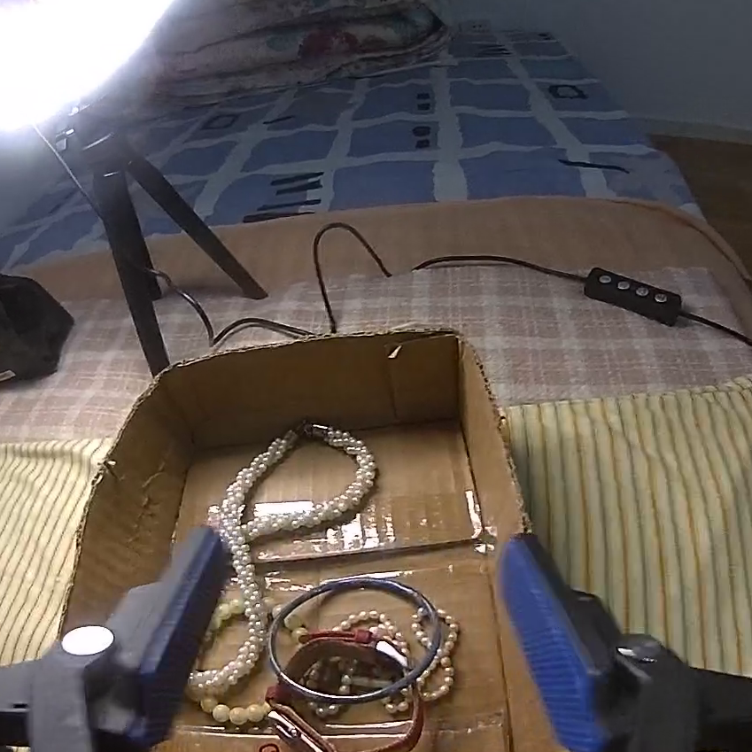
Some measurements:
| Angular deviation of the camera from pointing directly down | 48° |
